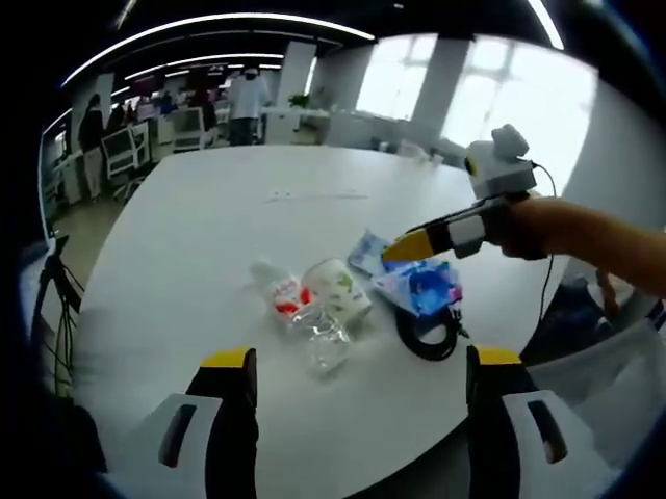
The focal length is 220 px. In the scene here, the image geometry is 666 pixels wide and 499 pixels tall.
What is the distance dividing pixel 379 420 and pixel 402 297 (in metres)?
0.166

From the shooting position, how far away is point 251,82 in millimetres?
1697

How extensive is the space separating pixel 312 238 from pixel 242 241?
137mm

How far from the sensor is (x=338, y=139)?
1.953 meters

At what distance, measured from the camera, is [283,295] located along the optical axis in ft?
0.793

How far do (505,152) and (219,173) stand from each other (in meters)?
0.741

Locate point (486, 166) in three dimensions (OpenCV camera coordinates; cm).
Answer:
(12.7, -8.8, 17.5)

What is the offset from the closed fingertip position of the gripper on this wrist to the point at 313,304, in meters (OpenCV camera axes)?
(-0.046, 0.003, 0.121)

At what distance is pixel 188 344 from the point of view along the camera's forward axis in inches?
8.03

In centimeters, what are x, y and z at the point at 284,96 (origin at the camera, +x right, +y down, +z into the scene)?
(-171.2, -385.6, 406.1)

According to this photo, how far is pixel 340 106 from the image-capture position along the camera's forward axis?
417.8cm

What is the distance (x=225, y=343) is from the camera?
22.6 centimetres

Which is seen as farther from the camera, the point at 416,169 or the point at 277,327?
the point at 416,169

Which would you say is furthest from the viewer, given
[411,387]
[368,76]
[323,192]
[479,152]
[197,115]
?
[368,76]

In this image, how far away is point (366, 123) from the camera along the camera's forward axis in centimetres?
205.1

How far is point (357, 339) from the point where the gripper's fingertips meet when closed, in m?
0.170

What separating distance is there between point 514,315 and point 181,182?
0.966m

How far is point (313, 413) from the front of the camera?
0.634 ft

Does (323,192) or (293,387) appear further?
(323,192)

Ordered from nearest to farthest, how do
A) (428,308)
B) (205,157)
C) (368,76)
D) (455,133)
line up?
(428,308) < (205,157) < (455,133) < (368,76)

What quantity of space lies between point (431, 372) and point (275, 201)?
1.602 feet

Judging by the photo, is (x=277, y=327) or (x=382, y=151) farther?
(x=382, y=151)

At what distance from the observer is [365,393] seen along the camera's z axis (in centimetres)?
22.5

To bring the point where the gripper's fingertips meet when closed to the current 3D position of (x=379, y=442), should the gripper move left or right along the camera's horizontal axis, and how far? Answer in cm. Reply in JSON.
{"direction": "right", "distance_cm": 2.8}

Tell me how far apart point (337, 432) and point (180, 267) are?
1.117 ft

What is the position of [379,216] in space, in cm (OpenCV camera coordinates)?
(6.0, -10.4, 56.3)

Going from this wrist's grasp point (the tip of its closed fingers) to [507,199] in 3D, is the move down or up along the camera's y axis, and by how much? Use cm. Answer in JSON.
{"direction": "up", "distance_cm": 10.7}
